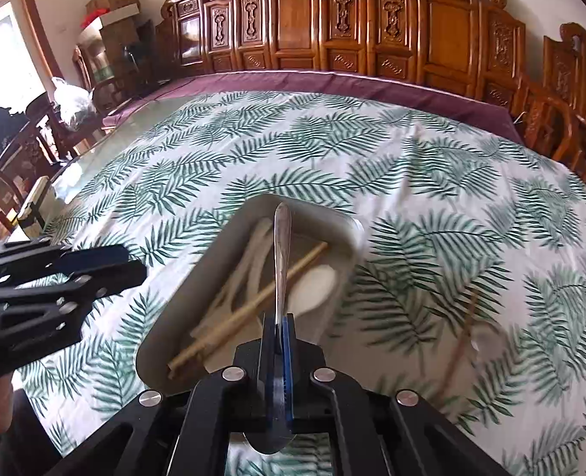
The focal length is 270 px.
How far is it from the metal spoon near 280,264 over to the spot at 195,159?
A. 21 inches B. 14 inches
=> B. 14 inches
please estimate depth for the metal spoon near 280,264
A. 6 inches B. 12 inches
=> A. 6 inches
Between the spot at 230,411 and the spot at 346,312, what's the distance?
A. 12 inches B. 7 inches
=> B. 7 inches
Judging by depth only, is the spot at 195,159 nearer to the viewer than the spot at 360,210?
A. Yes B. No
=> B. No
